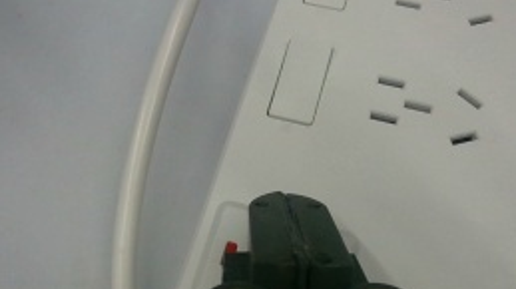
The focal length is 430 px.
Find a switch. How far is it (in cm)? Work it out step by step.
Pixel: (295, 100)
Opposite edges: (279, 76), (322, 87)
Size in the image = √((322 - 279)² + (87 - 76)²) = 44 px
Physical size ≈ 1.3 cm
Depth = focal length × physical size / size in the image = 430 × 1.3 / 44 = 12.7 cm
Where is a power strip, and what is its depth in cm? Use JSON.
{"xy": [383, 128], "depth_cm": 12.5}
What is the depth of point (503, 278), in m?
0.109
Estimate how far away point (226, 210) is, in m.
0.117
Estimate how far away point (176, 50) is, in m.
0.131
